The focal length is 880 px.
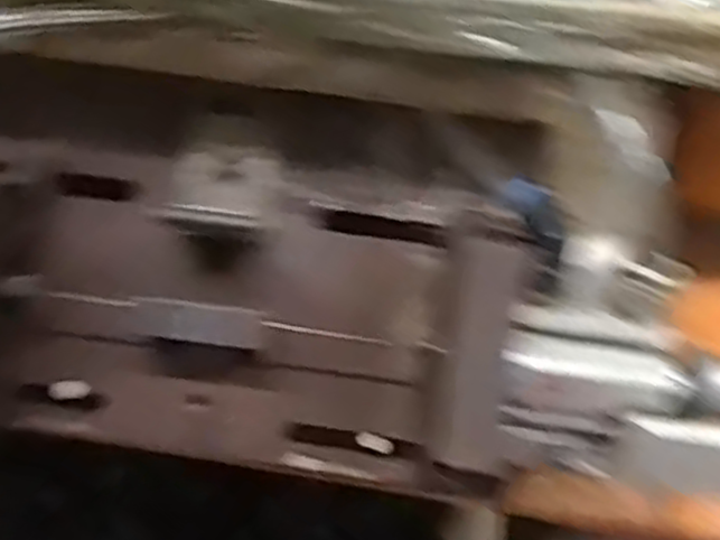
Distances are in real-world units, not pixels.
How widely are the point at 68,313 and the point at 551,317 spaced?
0.590ft

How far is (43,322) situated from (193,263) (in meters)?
0.063

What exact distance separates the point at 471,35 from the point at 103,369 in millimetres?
187

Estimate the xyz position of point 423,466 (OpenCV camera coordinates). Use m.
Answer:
(0.024, 0.076, 0.343)

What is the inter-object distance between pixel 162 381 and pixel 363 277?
0.089m

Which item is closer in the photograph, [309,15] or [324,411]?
[309,15]

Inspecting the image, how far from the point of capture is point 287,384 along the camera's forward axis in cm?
34.4

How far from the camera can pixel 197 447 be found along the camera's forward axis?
1.126 feet

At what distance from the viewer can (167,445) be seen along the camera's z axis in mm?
343

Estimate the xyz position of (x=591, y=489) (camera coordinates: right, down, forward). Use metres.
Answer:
(0.092, 0.088, 0.364)

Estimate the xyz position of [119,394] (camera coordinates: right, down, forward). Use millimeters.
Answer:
(-95, 49, 340)

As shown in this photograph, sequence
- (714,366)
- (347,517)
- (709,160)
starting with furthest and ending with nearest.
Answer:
(347,517)
(709,160)
(714,366)

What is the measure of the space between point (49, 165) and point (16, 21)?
0.235 feet

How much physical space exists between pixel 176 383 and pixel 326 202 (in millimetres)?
93

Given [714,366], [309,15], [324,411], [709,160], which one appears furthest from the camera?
[709,160]

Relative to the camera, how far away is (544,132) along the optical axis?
0.349m

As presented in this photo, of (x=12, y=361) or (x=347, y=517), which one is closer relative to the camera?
(x=12, y=361)

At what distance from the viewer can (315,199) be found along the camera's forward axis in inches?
13.59

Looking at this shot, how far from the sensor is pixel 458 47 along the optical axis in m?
0.284

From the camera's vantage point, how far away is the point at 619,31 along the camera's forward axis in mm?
284

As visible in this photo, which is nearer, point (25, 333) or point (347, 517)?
point (25, 333)

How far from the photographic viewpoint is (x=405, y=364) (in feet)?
1.116

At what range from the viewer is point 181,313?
0.315 m
